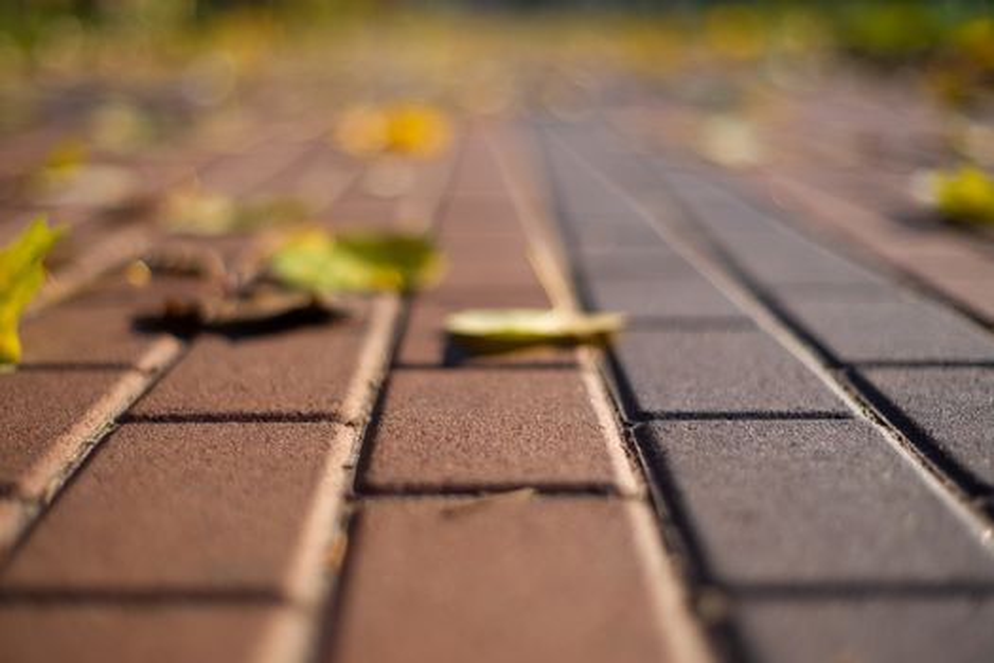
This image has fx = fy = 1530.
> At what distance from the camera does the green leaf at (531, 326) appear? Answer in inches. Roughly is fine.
roughly 30 inches
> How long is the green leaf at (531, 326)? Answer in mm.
roughly 90 millimetres
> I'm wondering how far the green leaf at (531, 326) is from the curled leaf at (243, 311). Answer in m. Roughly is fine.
roughly 0.16 metres
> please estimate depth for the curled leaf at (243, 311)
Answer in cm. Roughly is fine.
roughly 82 centimetres
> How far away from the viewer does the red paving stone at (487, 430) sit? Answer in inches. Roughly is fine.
roughly 26 inches
